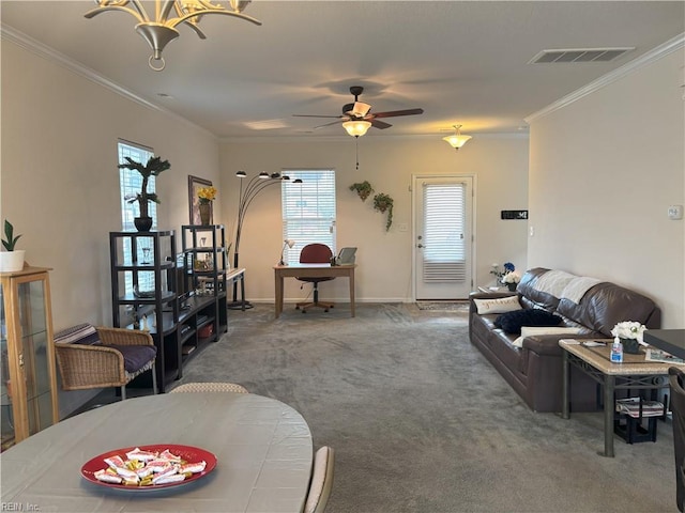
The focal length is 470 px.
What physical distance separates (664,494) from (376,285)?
18.2 feet

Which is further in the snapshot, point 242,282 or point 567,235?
point 242,282

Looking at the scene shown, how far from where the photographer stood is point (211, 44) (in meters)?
3.29

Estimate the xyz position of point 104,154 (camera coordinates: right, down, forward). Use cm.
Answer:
(-207, -89, 413)

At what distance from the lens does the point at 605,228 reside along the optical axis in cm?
432

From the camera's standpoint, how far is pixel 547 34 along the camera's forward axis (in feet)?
10.4

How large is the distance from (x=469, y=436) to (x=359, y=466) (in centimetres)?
82

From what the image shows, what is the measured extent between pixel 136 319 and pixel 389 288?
4.46 meters

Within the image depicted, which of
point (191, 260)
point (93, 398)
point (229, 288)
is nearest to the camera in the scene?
point (93, 398)

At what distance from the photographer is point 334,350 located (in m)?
5.13

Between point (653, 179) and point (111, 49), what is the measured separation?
413cm

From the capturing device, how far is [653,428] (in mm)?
3000

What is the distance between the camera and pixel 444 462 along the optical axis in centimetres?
277

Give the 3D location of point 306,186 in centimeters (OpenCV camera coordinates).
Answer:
(-58, -114, 774)

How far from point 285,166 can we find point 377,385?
462 centimetres

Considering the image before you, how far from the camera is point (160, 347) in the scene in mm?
3930

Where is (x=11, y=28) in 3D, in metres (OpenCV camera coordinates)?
(-2.05, -1.41, 2.93)

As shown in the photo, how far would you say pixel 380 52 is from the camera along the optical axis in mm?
3512

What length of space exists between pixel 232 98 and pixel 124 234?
1891 millimetres

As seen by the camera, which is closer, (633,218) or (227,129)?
(633,218)

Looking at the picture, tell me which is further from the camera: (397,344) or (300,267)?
(300,267)

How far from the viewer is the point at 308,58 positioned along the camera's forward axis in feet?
11.9

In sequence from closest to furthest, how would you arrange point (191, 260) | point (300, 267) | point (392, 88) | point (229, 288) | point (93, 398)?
point (93, 398), point (392, 88), point (191, 260), point (300, 267), point (229, 288)
